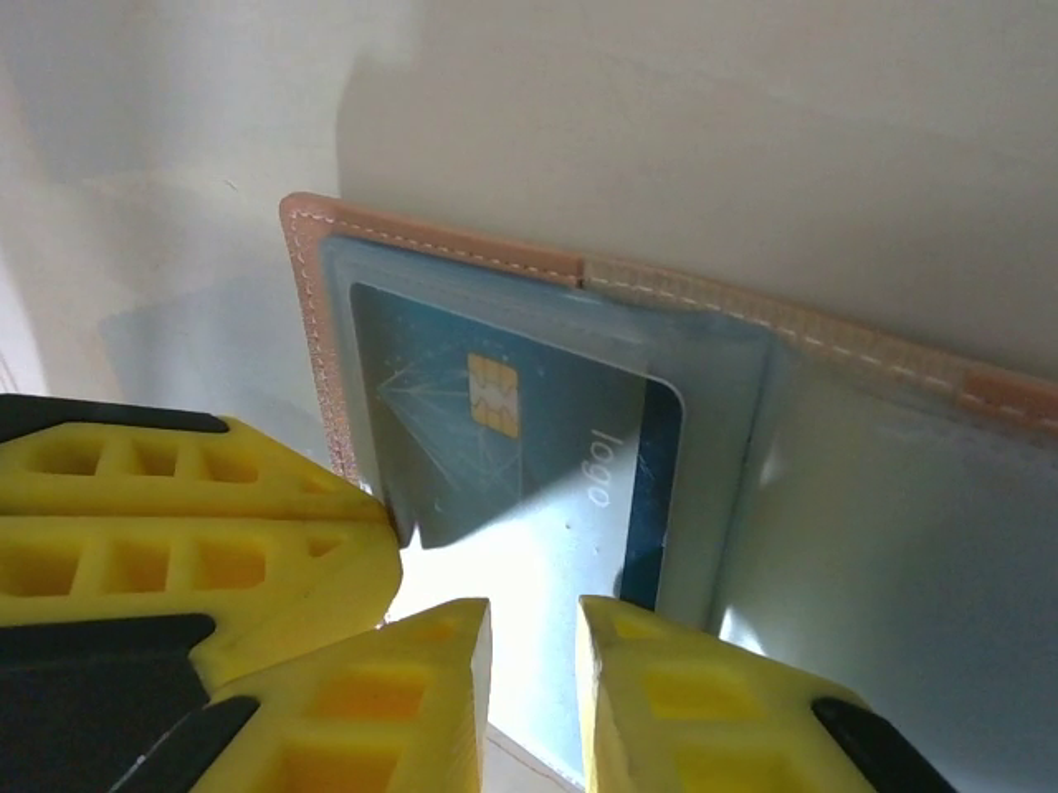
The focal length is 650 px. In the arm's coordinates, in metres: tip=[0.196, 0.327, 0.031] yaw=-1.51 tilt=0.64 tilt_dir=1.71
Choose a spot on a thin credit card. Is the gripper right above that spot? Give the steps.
Thin credit card: pixel (526, 453)
Going straight down, the gripper lands at: (558, 603)
Offset right in the image: about -0.005 m
Offset up in the image: about 0.026 m
Image right, in the arm's axes = (cos(yaw), sin(yaw)) = (cos(-1.51), sin(-1.51)) = (0.061, -0.998)
Image up, in the arm's axes = (-sin(yaw), cos(yaw)) = (0.998, 0.061)
Move = offset right * image right + offset up * image up = -0.005 * (0.061, -0.998) + 0.026 * (0.998, 0.061) = (0.026, 0.007) m
Goal = tip + move = (0.196, 0.327) + (0.026, 0.007) = (0.222, 0.334) m
Distance to move = sqrt(0.026^2 + 0.007^2) = 0.027 m
Lined up (within 0.02 m)? 0.027 >= 0.02, so no
